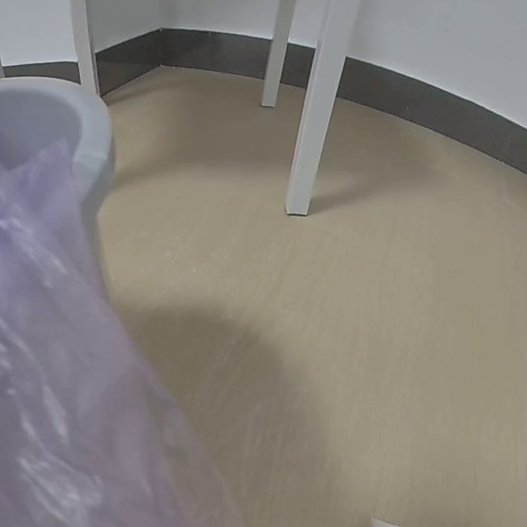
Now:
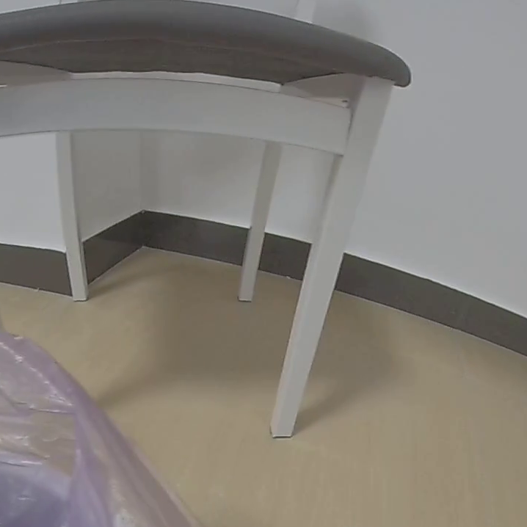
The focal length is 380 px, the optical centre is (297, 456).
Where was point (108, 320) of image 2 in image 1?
[123, 119]
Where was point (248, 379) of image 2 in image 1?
[265, 166]
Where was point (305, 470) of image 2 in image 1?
[319, 245]
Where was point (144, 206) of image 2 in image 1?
[164, 23]
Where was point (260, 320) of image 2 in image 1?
[284, 122]
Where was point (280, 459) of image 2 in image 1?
[292, 232]
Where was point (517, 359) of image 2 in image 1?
out of view
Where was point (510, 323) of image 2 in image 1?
out of view
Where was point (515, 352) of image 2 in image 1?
out of view
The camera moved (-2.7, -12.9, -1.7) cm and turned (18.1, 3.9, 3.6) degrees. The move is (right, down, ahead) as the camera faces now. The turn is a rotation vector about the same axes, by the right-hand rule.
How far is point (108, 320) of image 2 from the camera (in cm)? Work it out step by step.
In image 1: (123, 119)
Lens distortion: too large to triangulate
Estimated depth ≈ 61.8 cm
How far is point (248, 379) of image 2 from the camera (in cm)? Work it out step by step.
In image 1: (265, 166)
Lens distortion: too large to triangulate
Estimated depth ≈ 58.7 cm
